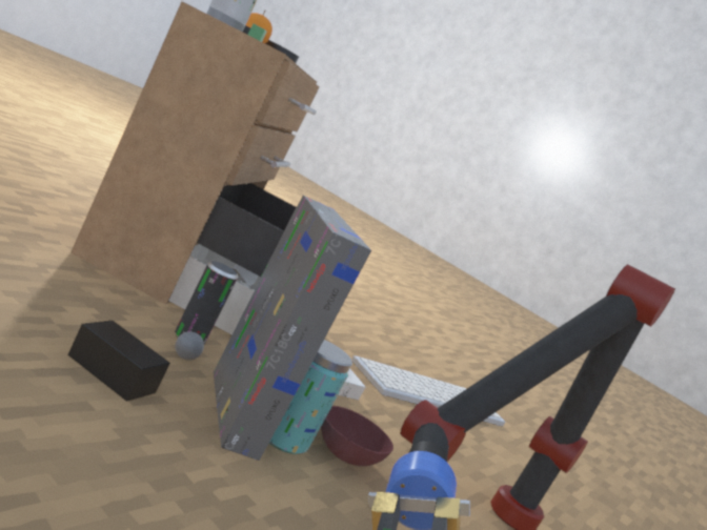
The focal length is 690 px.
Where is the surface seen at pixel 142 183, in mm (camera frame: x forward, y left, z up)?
(1179, 364, 141)

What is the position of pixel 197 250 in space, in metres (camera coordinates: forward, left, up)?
(1.456, 0.331, 0.030)

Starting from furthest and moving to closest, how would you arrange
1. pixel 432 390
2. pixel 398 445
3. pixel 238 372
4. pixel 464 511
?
pixel 432 390 > pixel 398 445 > pixel 238 372 > pixel 464 511

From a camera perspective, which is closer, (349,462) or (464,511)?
(464,511)

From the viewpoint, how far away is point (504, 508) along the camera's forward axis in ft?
3.52

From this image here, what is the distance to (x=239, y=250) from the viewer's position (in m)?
1.19

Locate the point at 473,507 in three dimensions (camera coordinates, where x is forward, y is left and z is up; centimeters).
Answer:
(106.8, -18.3, -36.9)

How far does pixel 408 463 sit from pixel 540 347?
25.7 centimetres

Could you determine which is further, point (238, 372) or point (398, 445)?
point (398, 445)

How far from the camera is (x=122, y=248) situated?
1199 mm

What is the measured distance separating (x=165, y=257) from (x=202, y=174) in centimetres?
16.0

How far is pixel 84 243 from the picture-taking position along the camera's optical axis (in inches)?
47.38

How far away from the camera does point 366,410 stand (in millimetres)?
1219

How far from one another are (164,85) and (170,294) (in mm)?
359

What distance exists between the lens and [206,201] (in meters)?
1.17

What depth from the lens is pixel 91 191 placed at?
1.65 m

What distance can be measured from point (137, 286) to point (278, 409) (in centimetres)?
47.8

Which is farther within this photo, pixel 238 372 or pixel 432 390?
pixel 432 390

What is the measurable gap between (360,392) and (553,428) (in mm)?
342

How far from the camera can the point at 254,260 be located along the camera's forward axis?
1193 mm

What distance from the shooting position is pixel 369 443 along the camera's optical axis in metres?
1.04

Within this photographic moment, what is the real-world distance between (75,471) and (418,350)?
1210 millimetres

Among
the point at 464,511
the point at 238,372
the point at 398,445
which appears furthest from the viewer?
the point at 398,445
